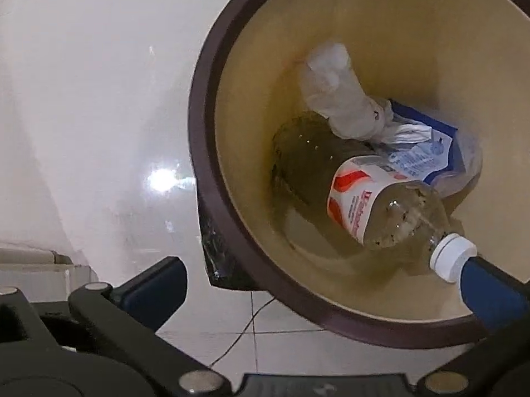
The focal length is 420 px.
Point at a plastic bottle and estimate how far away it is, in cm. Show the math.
Position in the image: (335, 179)
Opposite edges: (349, 234), (393, 167)
Size in pixels = √((393 - 349)² + (234 - 167)²) = 80 px
Physical size ≈ 6.4 cm
Distance from the camera = focal length · physical size / size in pixels = 420 · 6.4 / 80 = 33.6 cm
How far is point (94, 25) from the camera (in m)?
0.756
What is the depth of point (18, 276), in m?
0.458
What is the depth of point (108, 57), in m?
0.742
